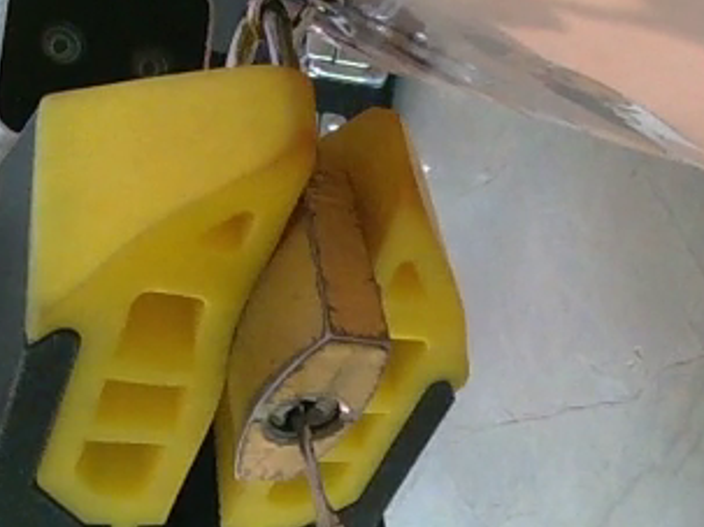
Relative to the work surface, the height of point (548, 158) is 0mm.
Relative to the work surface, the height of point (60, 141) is 141mm.
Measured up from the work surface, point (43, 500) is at 139mm.
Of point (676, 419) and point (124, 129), point (124, 129) is higher.
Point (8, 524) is 143mm above the work surface.
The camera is 144mm above the work surface.
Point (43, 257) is 142mm above the work surface.
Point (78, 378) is 137mm above the work surface.
